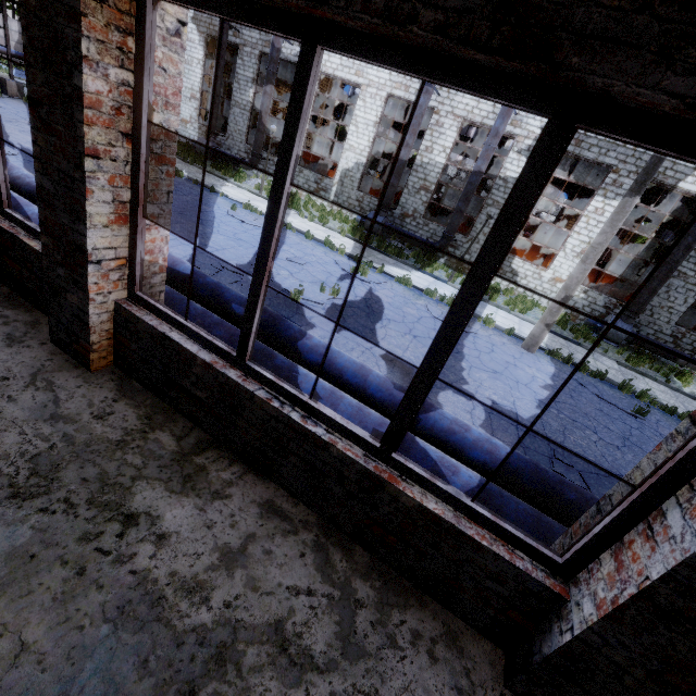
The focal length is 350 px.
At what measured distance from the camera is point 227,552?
2.27 metres

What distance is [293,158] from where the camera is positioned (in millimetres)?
2025

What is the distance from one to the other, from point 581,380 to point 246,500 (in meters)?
11.5

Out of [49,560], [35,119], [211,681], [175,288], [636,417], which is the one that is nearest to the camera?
[211,681]

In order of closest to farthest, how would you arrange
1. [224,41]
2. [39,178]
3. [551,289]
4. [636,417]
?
[39,178] → [636,417] → [551,289] → [224,41]

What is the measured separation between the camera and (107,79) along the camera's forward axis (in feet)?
7.26

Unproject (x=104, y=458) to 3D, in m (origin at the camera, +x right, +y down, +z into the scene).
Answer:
(-1.77, 0.80, 2.53)

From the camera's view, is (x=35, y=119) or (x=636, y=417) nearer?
(x=35, y=119)

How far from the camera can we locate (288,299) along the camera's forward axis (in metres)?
8.70

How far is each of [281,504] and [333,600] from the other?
75 centimetres

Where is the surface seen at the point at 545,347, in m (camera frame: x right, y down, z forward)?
(6.95, -0.02, 12.25)

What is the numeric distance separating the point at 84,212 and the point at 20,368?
4.97ft

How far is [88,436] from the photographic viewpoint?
2.63 meters

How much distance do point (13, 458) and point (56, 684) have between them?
55.9 inches

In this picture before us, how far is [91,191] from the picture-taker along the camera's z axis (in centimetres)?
245

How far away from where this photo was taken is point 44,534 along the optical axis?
203 centimetres

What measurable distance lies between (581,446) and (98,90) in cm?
921

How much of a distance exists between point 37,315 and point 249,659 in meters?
3.72

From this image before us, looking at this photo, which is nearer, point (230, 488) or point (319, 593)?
point (319, 593)

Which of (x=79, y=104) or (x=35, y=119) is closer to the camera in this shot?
(x=79, y=104)

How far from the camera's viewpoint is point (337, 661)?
1.98m

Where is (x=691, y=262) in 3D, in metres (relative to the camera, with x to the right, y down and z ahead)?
(15.54, -3.87, 15.77)

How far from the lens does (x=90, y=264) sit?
8.81 ft
